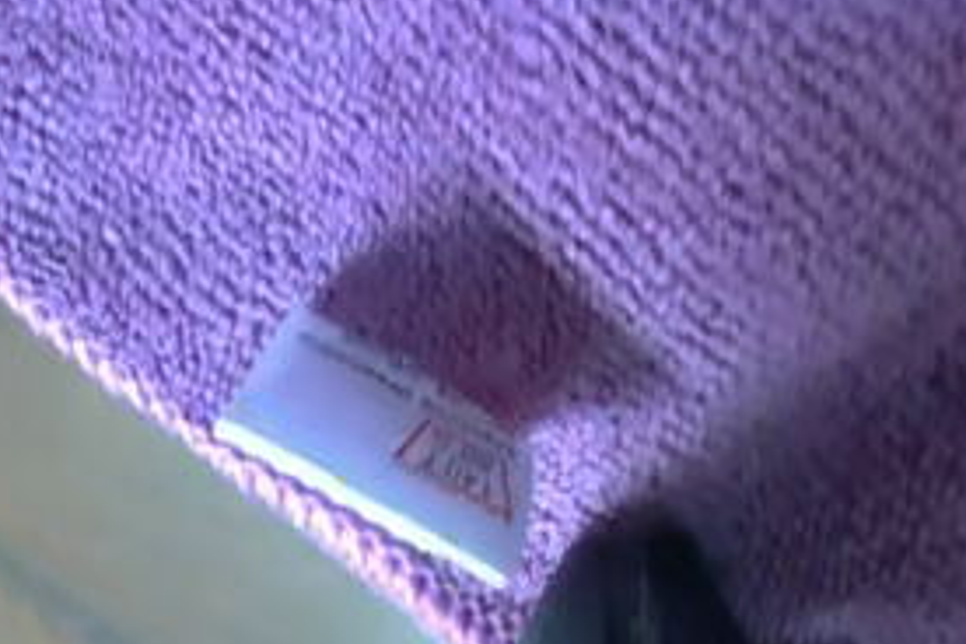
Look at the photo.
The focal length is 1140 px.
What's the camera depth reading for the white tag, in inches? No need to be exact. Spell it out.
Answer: Four inches.
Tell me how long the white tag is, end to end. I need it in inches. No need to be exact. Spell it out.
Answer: One inch.
